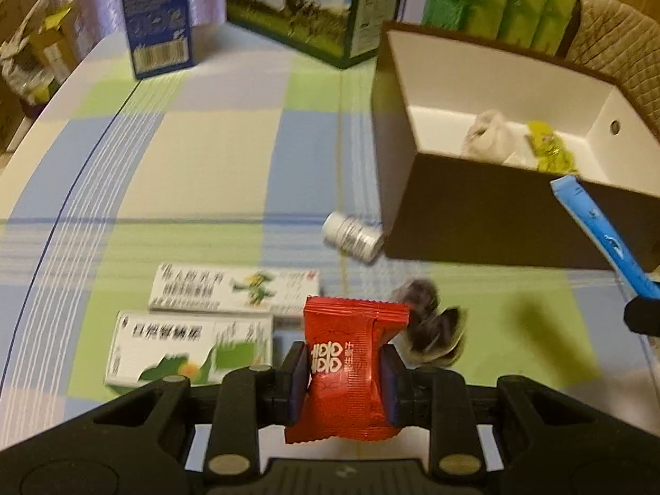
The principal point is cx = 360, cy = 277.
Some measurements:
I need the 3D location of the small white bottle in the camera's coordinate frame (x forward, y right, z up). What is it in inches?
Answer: [12.7, 0.3, 0.6]
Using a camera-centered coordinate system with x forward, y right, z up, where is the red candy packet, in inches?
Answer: [5.5, 0.0, -1.5]
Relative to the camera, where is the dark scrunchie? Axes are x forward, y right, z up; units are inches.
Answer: [10.5, 2.3, -2.0]
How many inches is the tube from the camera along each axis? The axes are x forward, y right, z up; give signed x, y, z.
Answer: [6.9, 5.3, 0.5]
